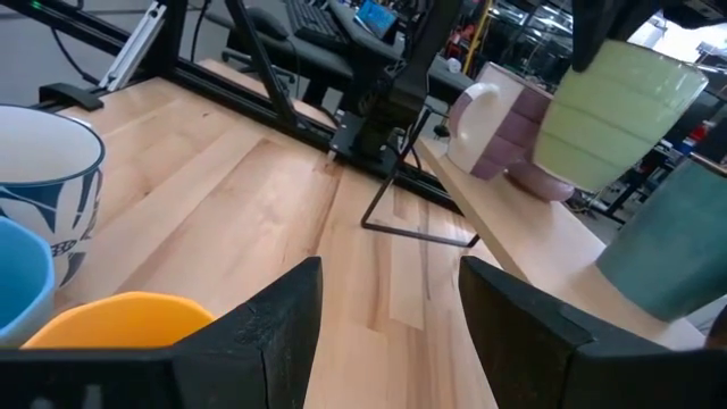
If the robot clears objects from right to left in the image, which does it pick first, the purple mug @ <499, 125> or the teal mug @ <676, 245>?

The teal mug.

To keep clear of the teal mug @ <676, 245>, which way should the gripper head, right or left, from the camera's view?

Left.

